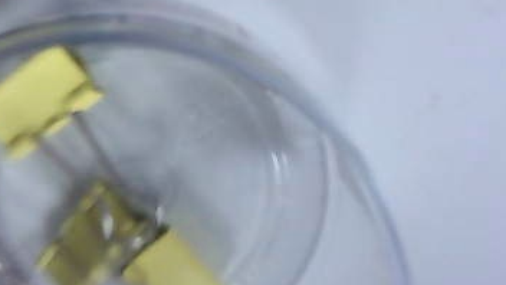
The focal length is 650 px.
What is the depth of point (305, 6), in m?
0.159
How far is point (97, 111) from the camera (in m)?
0.159
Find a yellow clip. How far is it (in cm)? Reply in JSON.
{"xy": [29, 105], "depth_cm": 14.8}
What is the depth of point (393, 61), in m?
0.163
